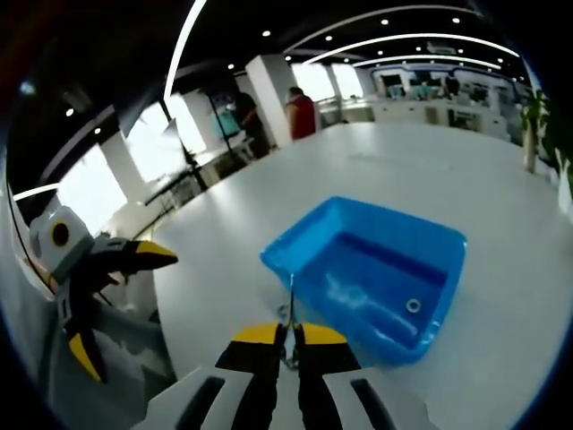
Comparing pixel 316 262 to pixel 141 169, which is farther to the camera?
pixel 141 169

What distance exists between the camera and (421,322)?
12.2 centimetres

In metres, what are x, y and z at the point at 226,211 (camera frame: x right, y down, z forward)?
(-0.153, -0.045, 0.452)

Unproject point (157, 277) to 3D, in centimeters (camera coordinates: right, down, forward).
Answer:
(-27.8, 9.9, 32.2)

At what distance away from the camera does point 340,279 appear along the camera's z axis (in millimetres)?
194

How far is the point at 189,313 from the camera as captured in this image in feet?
0.724

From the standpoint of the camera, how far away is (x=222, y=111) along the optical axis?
1587 millimetres

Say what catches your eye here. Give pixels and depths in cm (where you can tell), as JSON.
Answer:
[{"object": "container", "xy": [376, 260], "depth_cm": 19.6}, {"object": "tweezers", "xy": [291, 300]}]

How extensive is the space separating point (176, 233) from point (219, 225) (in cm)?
17.3

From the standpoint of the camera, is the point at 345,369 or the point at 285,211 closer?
the point at 345,369

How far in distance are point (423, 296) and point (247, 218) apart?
1.108 feet

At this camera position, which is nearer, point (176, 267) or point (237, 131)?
point (176, 267)

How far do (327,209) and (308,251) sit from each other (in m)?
0.056

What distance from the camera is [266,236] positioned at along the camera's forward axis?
12.21 inches

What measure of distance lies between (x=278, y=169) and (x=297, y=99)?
1.407 meters

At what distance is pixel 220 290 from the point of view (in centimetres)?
24.1

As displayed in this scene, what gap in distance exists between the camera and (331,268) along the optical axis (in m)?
0.211

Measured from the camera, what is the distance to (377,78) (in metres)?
3.386
